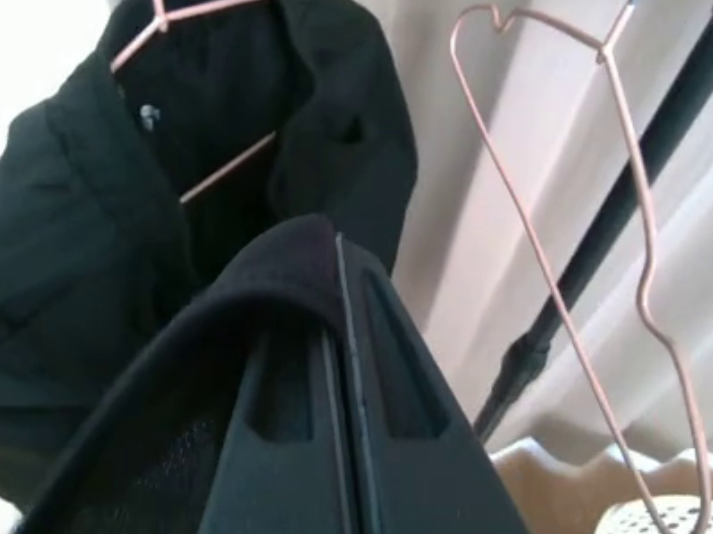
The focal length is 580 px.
Between the spot at (499,274) and the spot at (665,193), the nearer to the camera turns out to be the spot at (665,193).
A straight line from the spot at (665,193) to the spot at (479,166) would be nine inches long.
The nearer to the camera, of the spot at (562,520) and the spot at (479,166), is the spot at (479,166).
The estimated depth of the spot at (154,249) from the camera is seventeen inches.
In this image, the spot at (492,299) is behind the spot at (156,238) by roughly twenty-one inches.
The spot at (154,249) lies at a distance from the spot at (492,299) of about twenty-five inches.
